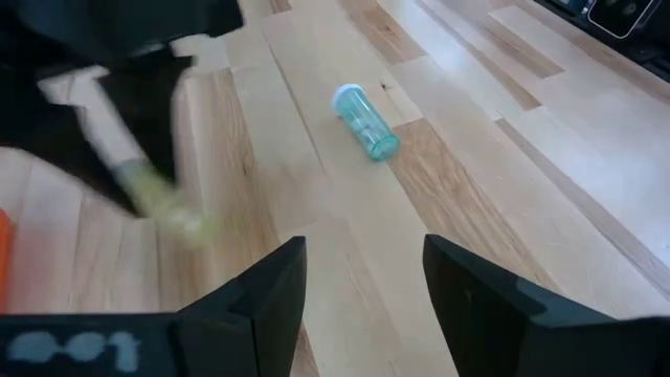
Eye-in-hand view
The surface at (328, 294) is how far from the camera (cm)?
Estimated at 18.9 centimeters.
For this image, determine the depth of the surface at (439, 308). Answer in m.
I'd say 0.094 meters.
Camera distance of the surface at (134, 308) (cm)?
About 19.5 centimeters.
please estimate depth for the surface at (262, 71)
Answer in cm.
Depth: 32.3 centimeters.
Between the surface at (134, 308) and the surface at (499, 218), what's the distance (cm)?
Best guess: 22.4 centimeters.
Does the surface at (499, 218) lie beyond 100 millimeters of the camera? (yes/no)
Yes
